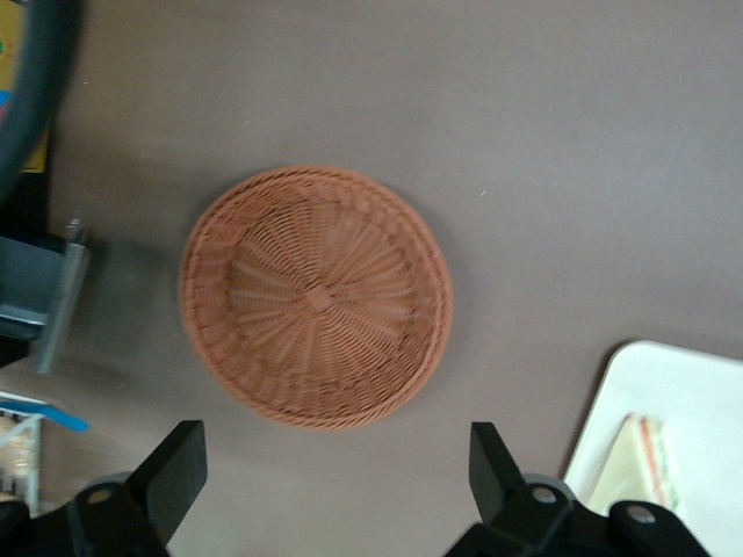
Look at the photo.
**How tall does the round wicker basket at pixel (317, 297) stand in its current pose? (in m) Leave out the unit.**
0.058

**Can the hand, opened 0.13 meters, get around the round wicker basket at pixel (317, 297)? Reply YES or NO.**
NO.

